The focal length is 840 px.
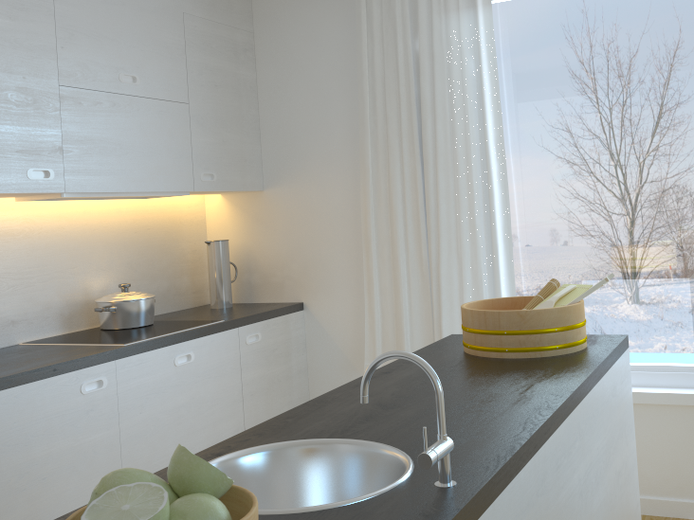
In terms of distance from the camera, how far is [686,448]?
362cm

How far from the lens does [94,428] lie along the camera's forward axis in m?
3.09

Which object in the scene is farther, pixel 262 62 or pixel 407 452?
pixel 262 62

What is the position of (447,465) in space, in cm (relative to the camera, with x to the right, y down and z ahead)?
(16, 33, 137)

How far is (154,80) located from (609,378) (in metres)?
2.38

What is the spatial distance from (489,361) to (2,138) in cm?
187

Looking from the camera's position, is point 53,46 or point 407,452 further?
point 53,46

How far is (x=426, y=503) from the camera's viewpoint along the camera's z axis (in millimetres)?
1303

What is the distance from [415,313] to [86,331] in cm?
151

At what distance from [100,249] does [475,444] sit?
9.09 ft

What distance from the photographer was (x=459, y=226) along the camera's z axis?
153 inches

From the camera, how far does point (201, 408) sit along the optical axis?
3.65m

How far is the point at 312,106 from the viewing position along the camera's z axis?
4318 millimetres

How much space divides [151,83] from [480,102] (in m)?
1.50

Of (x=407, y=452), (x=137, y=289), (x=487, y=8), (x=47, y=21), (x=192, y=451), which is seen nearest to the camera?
(x=407, y=452)

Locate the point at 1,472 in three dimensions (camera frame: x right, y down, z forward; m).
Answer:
(-1.09, 0.67, 2.74)

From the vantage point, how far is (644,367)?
3.75m

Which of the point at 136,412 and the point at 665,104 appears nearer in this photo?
the point at 136,412

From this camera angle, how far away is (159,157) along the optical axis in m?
3.74

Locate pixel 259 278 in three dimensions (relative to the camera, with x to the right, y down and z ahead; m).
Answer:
(-0.47, 0.10, 4.55)

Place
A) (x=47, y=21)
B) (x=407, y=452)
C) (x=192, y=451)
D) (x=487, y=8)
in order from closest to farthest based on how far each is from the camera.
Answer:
(x=407, y=452) → (x=47, y=21) → (x=192, y=451) → (x=487, y=8)

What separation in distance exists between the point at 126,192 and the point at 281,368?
1210 mm

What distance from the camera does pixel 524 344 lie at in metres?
2.42
